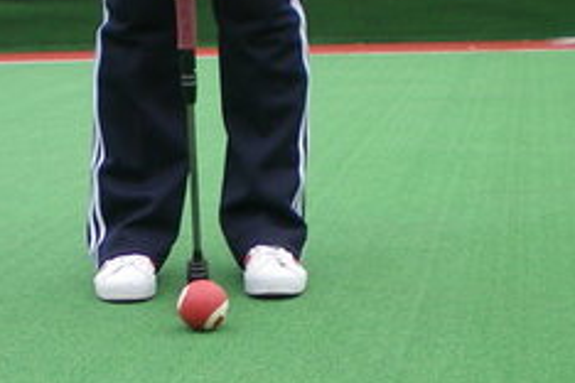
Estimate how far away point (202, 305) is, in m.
2.332
